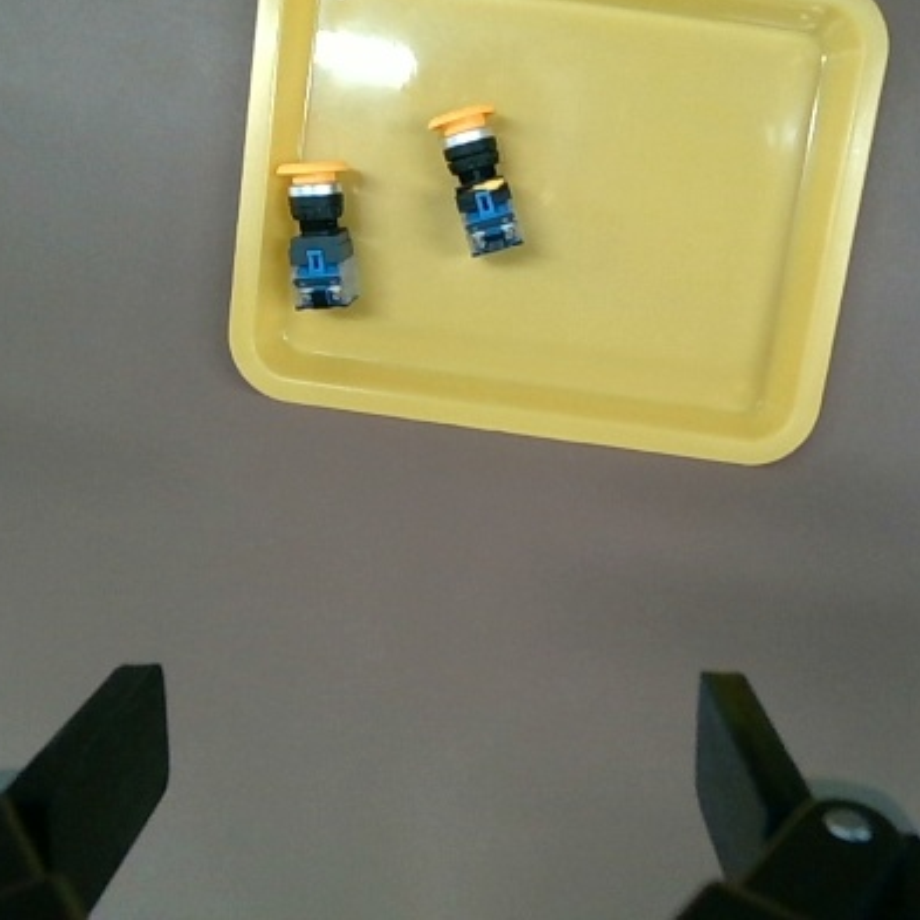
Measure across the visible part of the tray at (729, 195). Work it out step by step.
Real size ≈ 33.8 cm
Edge pixels: (246, 146), (856, 230)
Size in pixels = √((856 - 246)² + (230 - 146)²) = 616 px
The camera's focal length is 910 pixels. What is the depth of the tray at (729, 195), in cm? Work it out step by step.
Distance from the camera = focal length · real size / size in pixels = 910 · 33.8 / 616 = 49.9 cm
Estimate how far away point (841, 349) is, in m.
0.528
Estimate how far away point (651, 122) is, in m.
0.511
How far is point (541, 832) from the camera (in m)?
0.579
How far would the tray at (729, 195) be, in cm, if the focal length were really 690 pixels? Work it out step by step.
Distance from the camera = focal length · real size / size in pixels = 690 · 33.8 / 616 = 37.9 cm
